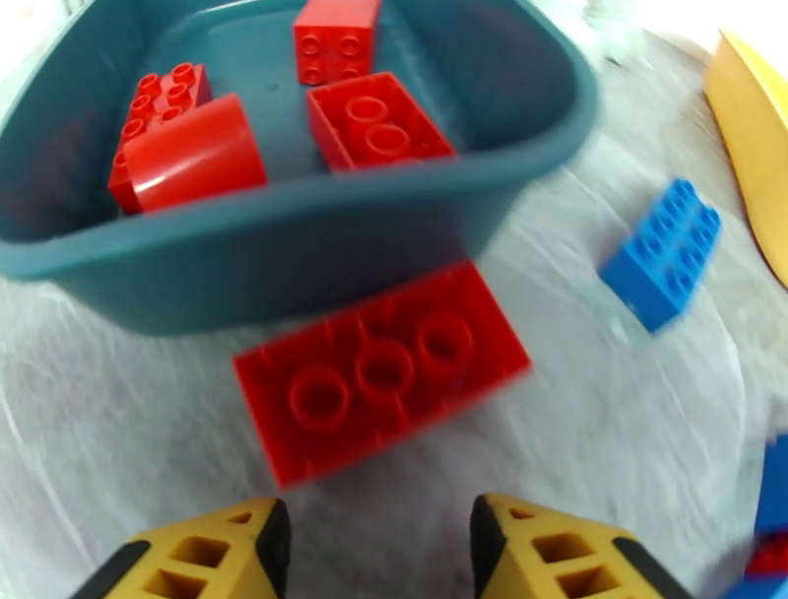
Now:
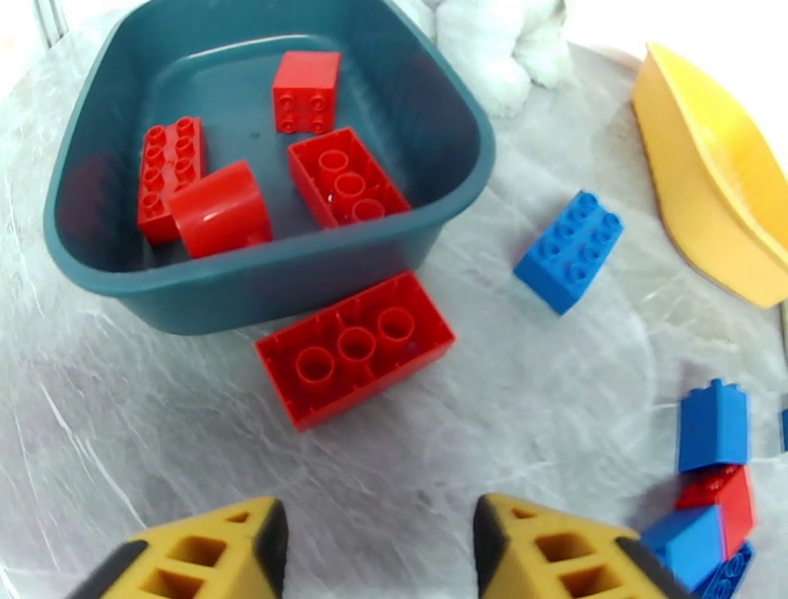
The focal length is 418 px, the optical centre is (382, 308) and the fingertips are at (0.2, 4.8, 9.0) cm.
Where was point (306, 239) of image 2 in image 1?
[307, 187]
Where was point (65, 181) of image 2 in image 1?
[14, 134]
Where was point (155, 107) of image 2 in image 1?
[158, 62]
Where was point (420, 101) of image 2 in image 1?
[483, 43]
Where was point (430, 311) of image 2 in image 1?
[497, 322]
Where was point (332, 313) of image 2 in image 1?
[351, 317]
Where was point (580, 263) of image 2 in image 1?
[682, 267]
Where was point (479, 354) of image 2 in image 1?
[554, 386]
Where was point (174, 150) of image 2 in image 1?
[166, 99]
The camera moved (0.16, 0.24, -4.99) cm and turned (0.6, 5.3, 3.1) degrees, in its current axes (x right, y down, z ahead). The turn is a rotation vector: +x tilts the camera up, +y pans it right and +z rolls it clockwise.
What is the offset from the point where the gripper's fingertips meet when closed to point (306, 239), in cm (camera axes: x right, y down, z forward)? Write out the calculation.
In image 1: (307, 187)
Lens distortion: small
Corrected for the turn = (307, 187) rotated by (-0.6, -5.3, -3.1) degrees = (260, 194)
Disparity in x = 260 − 306 = -46 px
Pixels from centre = 260 − 382 = -122 px
Depth = (focal length × move right − pixels from centre × move ahead) ÷ disparity = (418 × 0.16 − (-122) × (-4.99)) ÷ (-46) = (66.88 − 608.78) ÷ (-46) = -541.9 ÷ (-46) = 11.8 cm
Right of the camera = (x − centre x) × depth ÷ focal length = (306 − 382) × 11.8 ÷ 418 = -2.1 cm
Down from the camera = (y − centre y) × depth ÷ focal length = (239 − 308) × 11.8 ÷ 418 = -1.9 cm
From the fingertips = (right, down, depth) − fingertips = (-2.1, -1.9, 11.8) − (0.2, 4.8, 9.0) = (-2.3, -6.7, 2.8) cm
Would closing now pinch that exact spot? no
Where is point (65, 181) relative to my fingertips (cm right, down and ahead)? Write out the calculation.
In image 1: (14, 134)
Lens distortion: too large to triangulate
Estimated depth ≈ 11.2 cm
Right of the camera ≈ -11.8 cm
Down from the camera ≈ -4.7 cm
From the fingertips = (right, down, depth) − fingertips = (-11.8, -4.7, 11.2) − (0.2, 4.8, 9.0) = (-12.0, -9.5, 2.2) cm
Would closing now pinch that exact spot? no
